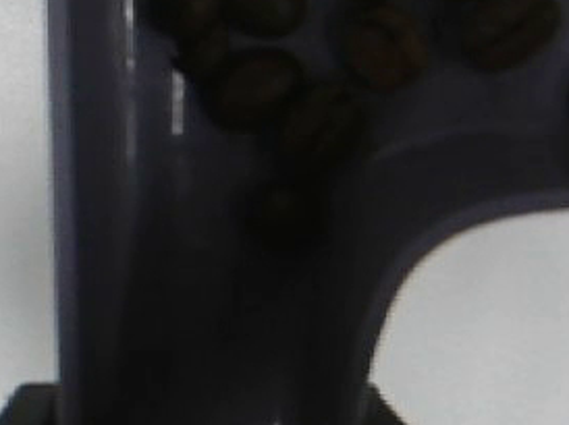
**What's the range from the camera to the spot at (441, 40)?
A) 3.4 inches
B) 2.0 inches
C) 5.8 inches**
C

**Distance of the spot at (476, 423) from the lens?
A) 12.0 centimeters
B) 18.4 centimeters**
B

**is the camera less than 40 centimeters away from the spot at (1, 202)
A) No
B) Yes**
B

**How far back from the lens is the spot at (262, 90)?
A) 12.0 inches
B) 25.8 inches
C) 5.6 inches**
C

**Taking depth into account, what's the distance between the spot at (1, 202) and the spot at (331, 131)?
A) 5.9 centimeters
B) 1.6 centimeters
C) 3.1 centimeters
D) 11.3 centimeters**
A

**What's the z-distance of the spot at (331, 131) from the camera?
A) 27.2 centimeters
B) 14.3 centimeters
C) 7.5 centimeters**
B

